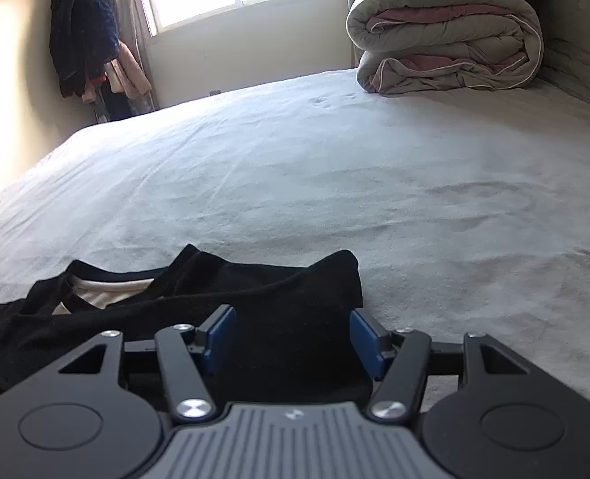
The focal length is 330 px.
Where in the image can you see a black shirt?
(209, 290)

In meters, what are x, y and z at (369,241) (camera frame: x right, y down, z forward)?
(0.062, 0.001, 0.274)

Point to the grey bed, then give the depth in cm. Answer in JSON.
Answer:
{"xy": [334, 169], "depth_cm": 40.1}

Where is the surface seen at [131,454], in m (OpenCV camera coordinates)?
(-0.027, 0.036, 0.042)

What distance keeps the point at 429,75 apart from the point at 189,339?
76.0 centimetres

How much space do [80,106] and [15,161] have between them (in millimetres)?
761

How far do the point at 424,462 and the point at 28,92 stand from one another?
102.10 inches

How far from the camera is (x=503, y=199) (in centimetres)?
27.5

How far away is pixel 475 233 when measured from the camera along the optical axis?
0.249 meters

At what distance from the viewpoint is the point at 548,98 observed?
1.584 feet

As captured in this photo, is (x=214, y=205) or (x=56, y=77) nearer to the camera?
(x=214, y=205)

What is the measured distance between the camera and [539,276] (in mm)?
193

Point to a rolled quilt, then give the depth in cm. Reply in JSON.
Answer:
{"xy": [446, 35], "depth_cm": 59.2}

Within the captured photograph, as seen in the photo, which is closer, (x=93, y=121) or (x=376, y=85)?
(x=376, y=85)

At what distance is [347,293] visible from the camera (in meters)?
0.187

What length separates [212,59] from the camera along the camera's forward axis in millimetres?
2069

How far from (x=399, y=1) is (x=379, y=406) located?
2.602 feet

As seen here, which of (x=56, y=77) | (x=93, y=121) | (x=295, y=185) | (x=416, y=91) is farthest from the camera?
(x=93, y=121)

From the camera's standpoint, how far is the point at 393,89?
679 mm

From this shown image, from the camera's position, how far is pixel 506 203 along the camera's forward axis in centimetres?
27.0
